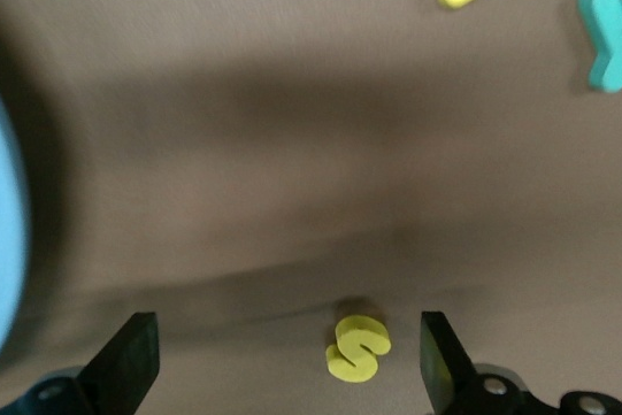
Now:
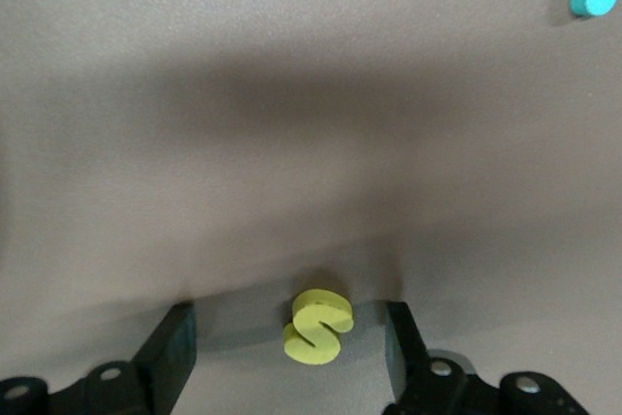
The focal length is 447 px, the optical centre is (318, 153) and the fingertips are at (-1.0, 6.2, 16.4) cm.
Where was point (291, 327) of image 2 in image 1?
[334, 348]
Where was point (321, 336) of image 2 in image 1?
[361, 357]
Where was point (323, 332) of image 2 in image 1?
[363, 354]
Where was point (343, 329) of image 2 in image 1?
[381, 351]
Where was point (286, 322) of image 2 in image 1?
[329, 342]
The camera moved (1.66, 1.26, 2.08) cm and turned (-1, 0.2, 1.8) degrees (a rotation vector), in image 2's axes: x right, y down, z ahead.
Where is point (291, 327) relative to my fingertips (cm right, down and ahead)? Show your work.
In image 1: (334, 348)
Lens distortion: small
Without the rotation = (334, 348) rotated by (1, -0.2, -1.8) degrees = (338, 338)
Parallax in x = 338 − 291 = 47 px
Pixels from centre = 338 − 318 = 20 px
Depth = (focal length × move right − pixels from centre × move ahead) ÷ parallax = (447 × 1.66 − 20 × 2.08) ÷ 47 = (742.02 − 41.6) ÷ 47 = 700.42 ÷ 47 = 14.9 cm
Right of the camera = (x − centre x) × depth ÷ focal length = (291 − 318) × 14.9 ÷ 447 = -0.9 cm
Down from the camera = (y − centre y) × depth ÷ focal length = (327 − 153) × 14.9 ÷ 447 = 5.8 cm
From the fingertips = (right, down, depth) − fingertips = (-0.9, 5.8, 14.9) − (-1.0, 6.2, 16.4) = (0.1, -0.4, -1.5) cm
Between the fingers? yes
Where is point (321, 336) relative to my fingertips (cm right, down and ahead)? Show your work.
In image 1: (361, 357)
Lens distortion: small
Without the rotation = (361, 357) rotated by (1, -0.2, -1.8) degrees = (365, 346)
Parallax in x = 365 − 321 = 44 px
Pixels from centre = 365 − 318 = 47 px
Depth = (focal length × move right − pixels from centre × move ahead) ÷ parallax = (447 × 1.66 − 47 × 2.08) ÷ 44 = (742.02 − 97.76) ÷ 44 = 644.26 ÷ 44 = 14.6 cm
Right of the camera = (x − centre x) × depth ÷ focal length = (321 − 318) × 14.6 ÷ 447 = 0.1 cm
Down from the camera = (y − centre y) × depth ÷ focal length = (336 − 153) × 14.6 ÷ 447 = 6.0 cm
From the fingertips = (right, down, depth) − fingertips = (0.1, 6.0, 14.6) − (-1.0, 6.2, 16.4) = (1.1, -0.2, -1.8) cm
Between the fingers? yes
